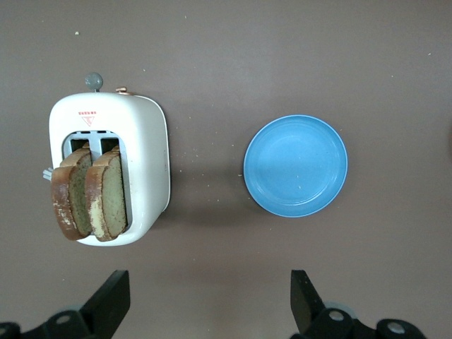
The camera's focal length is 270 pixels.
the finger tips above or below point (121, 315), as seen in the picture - above
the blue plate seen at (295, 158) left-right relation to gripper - right
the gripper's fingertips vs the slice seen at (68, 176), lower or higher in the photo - lower
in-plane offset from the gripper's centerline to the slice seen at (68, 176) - left: 0.178 meters and up: 0.043 meters
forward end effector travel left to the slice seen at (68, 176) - 0.159 meters
